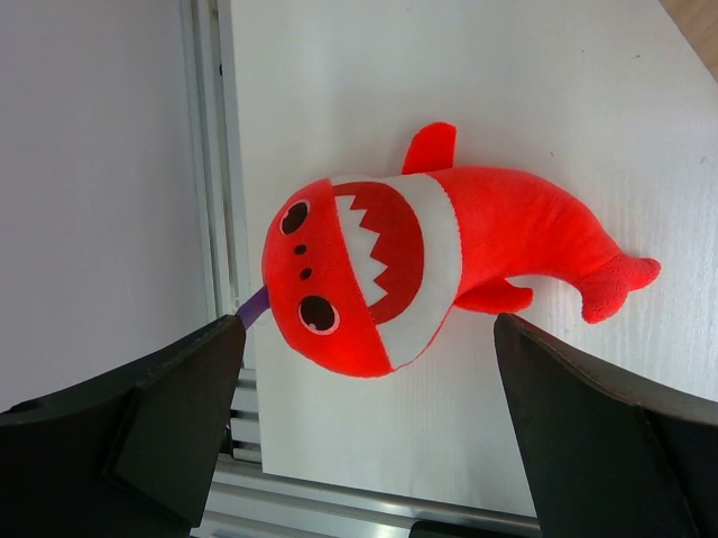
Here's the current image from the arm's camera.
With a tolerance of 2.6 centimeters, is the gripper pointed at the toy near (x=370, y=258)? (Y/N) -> N
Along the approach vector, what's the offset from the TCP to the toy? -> Approximately 6.3 centimeters.
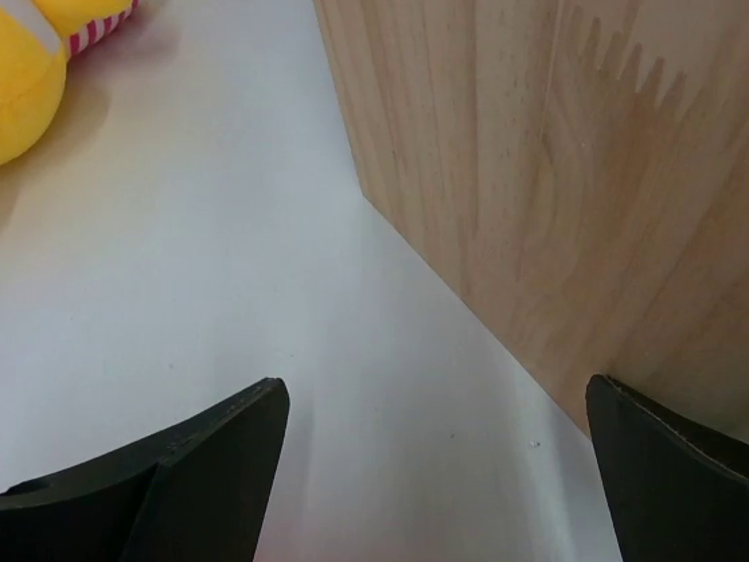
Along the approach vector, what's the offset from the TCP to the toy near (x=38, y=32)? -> Approximately 16.1 centimeters.
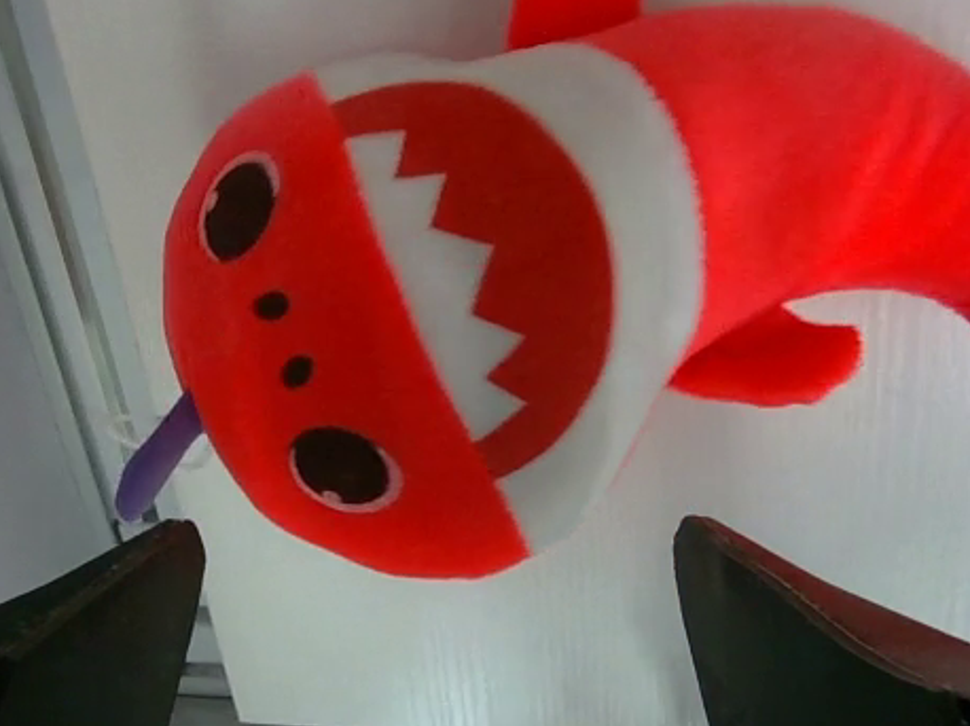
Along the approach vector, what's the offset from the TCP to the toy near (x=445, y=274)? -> Approximately 3.6 centimeters.
